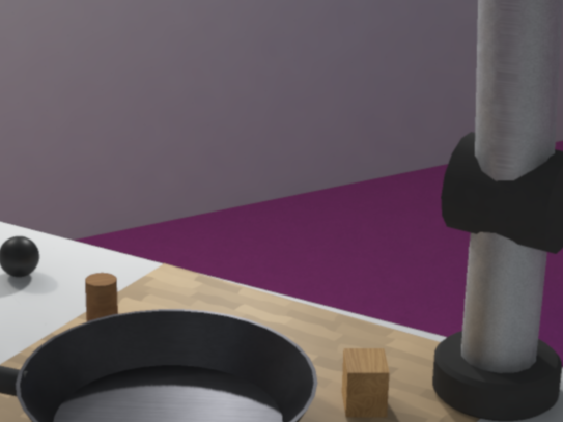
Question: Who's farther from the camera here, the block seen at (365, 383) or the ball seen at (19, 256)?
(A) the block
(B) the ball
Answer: B

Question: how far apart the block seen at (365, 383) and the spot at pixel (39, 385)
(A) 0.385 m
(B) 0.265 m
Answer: B

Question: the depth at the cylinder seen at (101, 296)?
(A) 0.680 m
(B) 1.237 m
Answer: B

